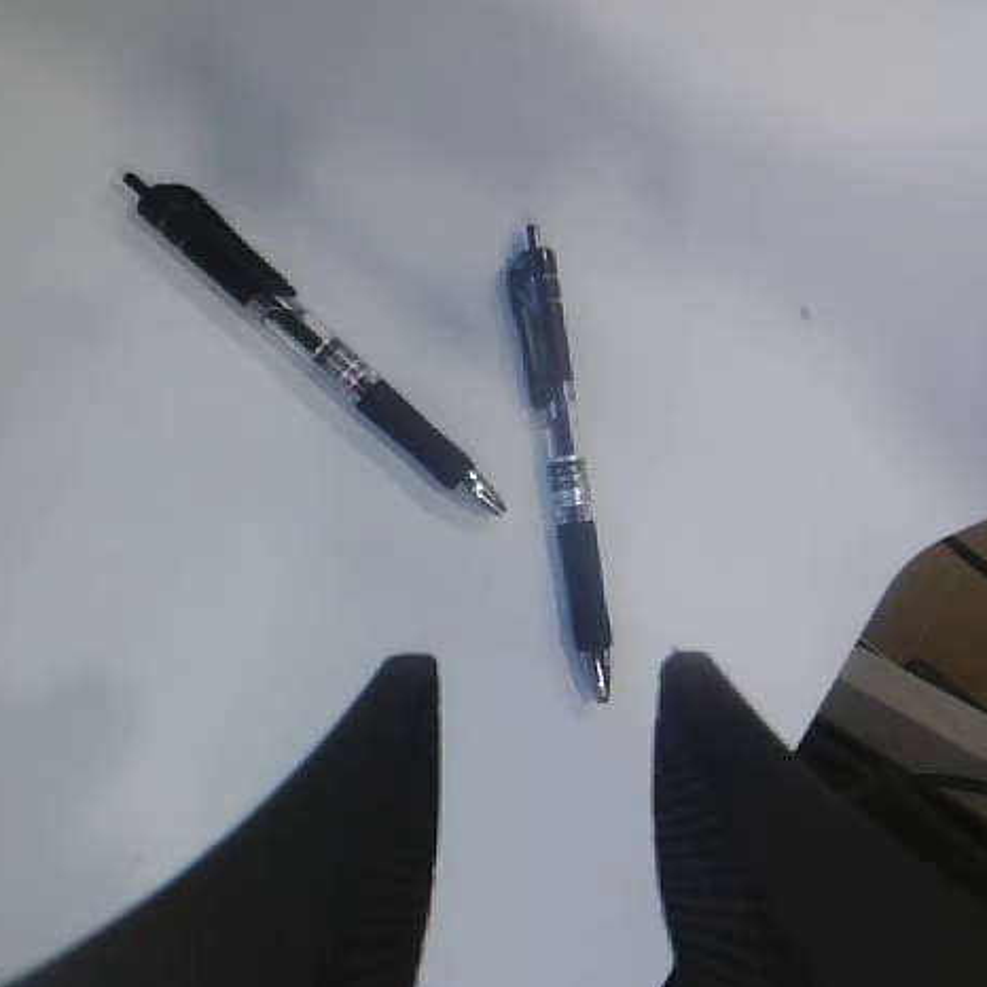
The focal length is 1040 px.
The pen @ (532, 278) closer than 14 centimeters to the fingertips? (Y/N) N
